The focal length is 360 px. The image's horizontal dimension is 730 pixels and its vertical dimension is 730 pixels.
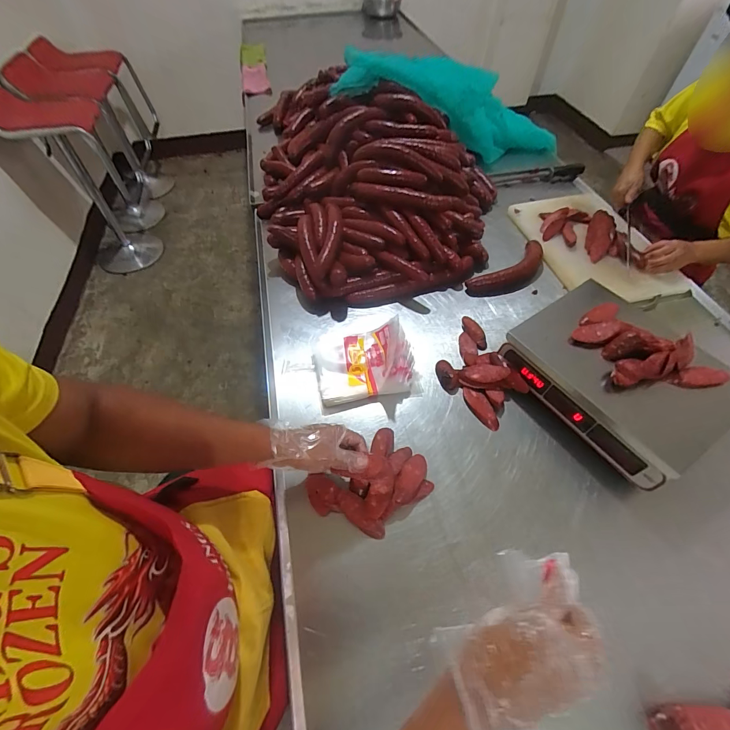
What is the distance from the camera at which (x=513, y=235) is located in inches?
40.31

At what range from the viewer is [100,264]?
2051 mm

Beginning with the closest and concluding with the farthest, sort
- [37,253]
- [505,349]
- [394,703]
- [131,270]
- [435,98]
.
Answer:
[394,703] < [505,349] < [435,98] < [37,253] < [131,270]

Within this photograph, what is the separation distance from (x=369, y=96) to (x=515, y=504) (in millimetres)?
1177

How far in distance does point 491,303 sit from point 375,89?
29.42 inches

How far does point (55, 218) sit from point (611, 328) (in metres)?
2.584

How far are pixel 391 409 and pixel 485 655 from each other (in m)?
0.421

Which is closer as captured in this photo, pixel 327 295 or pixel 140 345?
pixel 327 295

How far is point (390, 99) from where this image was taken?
1.054m

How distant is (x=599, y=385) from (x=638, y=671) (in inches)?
16.41

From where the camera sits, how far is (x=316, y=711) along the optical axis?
48.0cm

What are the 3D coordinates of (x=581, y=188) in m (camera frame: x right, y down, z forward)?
(0.686, -0.558, 1.132)

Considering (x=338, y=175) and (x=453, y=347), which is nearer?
(x=453, y=347)

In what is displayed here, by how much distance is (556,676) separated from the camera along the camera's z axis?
33.8cm

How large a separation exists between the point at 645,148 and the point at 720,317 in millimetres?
582

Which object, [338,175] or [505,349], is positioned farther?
[338,175]

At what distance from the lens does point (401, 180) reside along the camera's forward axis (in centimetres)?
93.5

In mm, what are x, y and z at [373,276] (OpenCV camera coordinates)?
(22, -221, 892)

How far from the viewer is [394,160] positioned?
3.022 ft

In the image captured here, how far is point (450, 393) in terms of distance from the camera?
75.1 cm

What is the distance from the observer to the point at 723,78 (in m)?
0.905

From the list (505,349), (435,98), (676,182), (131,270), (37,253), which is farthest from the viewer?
(131,270)

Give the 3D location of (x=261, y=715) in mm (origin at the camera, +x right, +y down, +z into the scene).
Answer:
(-152, 513, 524)
